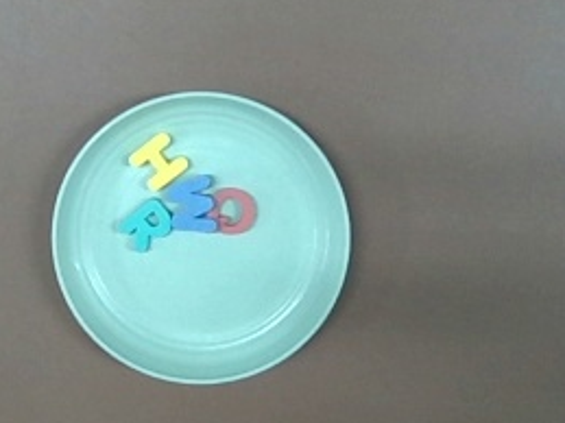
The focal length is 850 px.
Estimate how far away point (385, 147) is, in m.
0.58
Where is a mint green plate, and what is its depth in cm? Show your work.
Location: (203, 308)
Opposite edges: (53, 237), (350, 237)
Size in pixels = 350 - 53 = 297 px
Actual size ≈ 20.0 cm
Distance from the camera = focal length · actual size / size in pixels = 850 · 20.0 / 297 = 57.2 cm
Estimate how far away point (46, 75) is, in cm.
57.7
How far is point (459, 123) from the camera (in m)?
0.58
